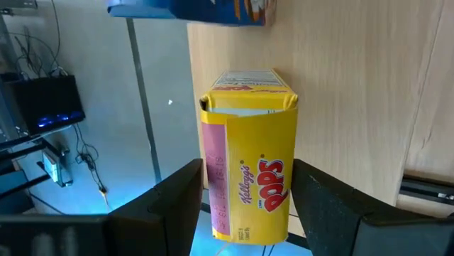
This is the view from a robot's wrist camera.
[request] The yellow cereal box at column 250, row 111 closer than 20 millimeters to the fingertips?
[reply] no
